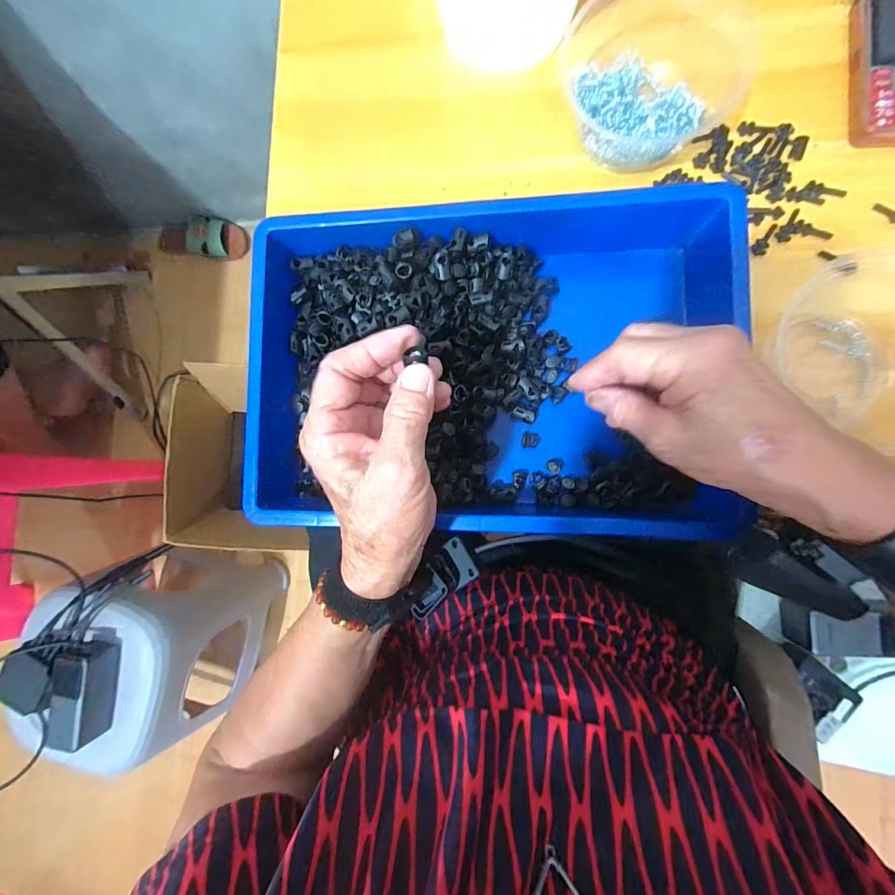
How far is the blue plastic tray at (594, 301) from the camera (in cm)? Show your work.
Edge pixels: (250, 329), (749, 329)
True size ≈ 40.5 cm
Apparent size = 749 - 250 = 499 px
Focal length ≈ 390 px
Distance from the camera = focal length * true size / apparent size = 390 * 40.5 / 499 = 31.7 cm
